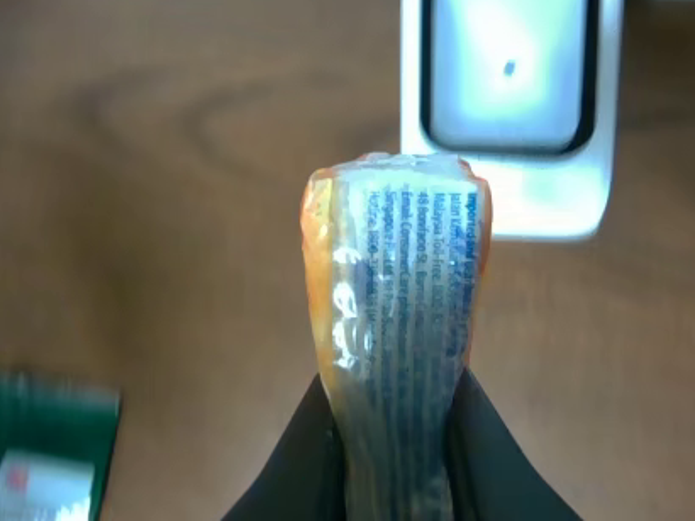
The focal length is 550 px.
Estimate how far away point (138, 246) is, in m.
0.342
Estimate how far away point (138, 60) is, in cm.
36.9
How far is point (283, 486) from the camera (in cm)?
5.8
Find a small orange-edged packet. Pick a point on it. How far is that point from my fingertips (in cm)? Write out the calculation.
Where the fingertips would meet: at (380, 415), depth ≈ 9.5 cm
Small orange-edged packet: at (395, 214), depth ≈ 7.0 cm
Forward = object depth - fingertip depth = 7.0 - 9.5 = -2.5 cm
Right of the fingertips ≈ 0.2 cm
Down from the fingertips ≈ -3.5 cm
Distance = √(forward² + right² + down²) = √((-2.5)² + 0.2² + (-3.5)²) = 4.3 cm
